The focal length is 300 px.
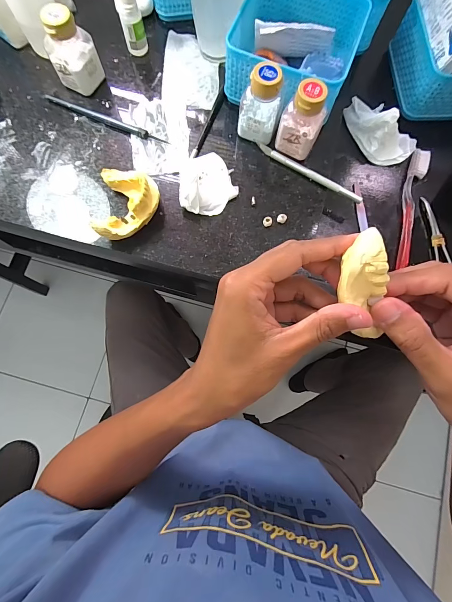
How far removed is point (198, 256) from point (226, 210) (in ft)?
0.204

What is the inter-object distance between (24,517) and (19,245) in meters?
0.352

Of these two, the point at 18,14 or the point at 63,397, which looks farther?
the point at 63,397

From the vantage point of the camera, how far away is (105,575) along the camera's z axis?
194mm

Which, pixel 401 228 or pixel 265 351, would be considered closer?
pixel 265 351

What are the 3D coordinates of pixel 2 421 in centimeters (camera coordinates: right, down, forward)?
(-90.1, 48.5, 121.3)

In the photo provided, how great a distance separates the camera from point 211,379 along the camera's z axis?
0.643ft

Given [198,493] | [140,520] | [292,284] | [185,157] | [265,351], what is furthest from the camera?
[185,157]

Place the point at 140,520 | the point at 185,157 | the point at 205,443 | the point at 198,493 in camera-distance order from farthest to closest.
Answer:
the point at 205,443
the point at 185,157
the point at 198,493
the point at 140,520

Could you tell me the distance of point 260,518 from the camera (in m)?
0.272

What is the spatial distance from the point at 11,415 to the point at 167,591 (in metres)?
1.403

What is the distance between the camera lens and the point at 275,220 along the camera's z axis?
333 millimetres

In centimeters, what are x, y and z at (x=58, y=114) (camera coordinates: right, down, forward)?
(-19.6, -21.9, 35.2)

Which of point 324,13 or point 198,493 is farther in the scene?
point 324,13

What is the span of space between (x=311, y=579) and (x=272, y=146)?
0.401 metres

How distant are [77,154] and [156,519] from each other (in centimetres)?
38.3

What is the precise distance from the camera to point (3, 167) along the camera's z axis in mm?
335

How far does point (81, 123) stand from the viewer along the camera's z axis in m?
0.352

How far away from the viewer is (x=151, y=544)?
223 millimetres

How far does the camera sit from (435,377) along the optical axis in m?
0.170

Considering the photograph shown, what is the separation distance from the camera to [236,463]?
366 millimetres

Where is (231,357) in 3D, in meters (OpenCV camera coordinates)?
(0.004, 0.035, 0.188)

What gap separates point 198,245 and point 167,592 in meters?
0.275
